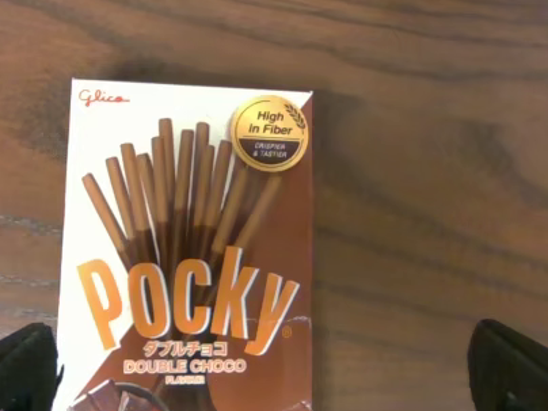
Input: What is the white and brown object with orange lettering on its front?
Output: It is a box of double choco flavour Pocky.
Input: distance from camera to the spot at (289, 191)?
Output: 14.0 cm
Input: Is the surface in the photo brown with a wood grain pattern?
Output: Yes, the surface is brown with a wood grain pattern.
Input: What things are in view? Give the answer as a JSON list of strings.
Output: ["Pocky box", "wood-grain surface", "black gripper fingers"]
